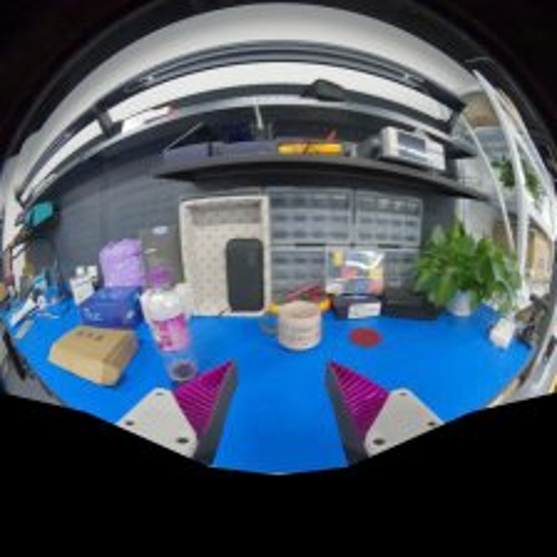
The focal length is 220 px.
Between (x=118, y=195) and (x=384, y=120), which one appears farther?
(x=118, y=195)

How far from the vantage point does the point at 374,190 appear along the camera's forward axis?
29.91 inches

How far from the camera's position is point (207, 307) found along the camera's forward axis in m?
0.681

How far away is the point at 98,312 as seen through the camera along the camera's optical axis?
0.456 meters

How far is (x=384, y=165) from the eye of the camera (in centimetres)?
45.9

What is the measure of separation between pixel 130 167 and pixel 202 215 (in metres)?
0.550

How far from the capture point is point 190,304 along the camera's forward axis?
62.7 cm

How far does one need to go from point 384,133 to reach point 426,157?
12.9 cm

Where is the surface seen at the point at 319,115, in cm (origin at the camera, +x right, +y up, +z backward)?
(13.3, 53.5, -56.0)

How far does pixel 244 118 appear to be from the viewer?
0.586m

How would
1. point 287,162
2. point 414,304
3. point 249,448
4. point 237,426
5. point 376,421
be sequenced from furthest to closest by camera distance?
point 414,304
point 287,162
point 237,426
point 249,448
point 376,421

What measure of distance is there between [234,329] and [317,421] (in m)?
0.354

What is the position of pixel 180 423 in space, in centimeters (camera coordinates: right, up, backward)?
(-4.2, -6.2, -6.9)

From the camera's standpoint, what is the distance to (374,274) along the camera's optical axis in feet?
2.130

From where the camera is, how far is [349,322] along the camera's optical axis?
0.601 metres

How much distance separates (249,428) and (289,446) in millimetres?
71

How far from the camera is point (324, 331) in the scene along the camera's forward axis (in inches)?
22.05

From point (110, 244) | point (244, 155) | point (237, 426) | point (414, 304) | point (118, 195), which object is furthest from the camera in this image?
point (118, 195)

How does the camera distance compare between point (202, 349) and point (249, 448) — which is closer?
point (249, 448)

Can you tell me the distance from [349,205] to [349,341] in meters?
0.411

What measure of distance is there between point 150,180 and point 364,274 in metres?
0.925

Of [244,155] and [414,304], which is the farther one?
[414,304]

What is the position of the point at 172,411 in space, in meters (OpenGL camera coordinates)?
(-0.049, -0.062, -0.077)
